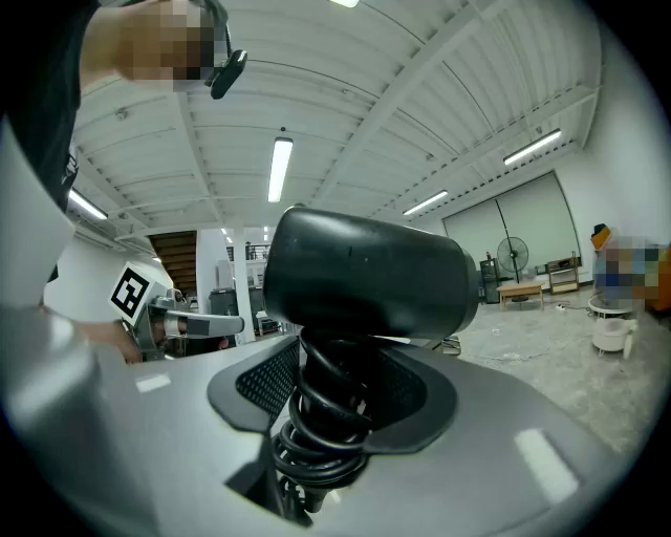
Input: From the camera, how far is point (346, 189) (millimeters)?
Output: Around 3008 millimeters.
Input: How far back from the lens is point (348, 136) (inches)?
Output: Its depth is about 69.3 inches.
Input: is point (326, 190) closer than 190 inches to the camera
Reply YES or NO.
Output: YES
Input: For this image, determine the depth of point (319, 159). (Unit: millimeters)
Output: 2128 millimeters or so.
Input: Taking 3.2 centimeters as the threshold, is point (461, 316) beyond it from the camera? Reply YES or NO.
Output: YES
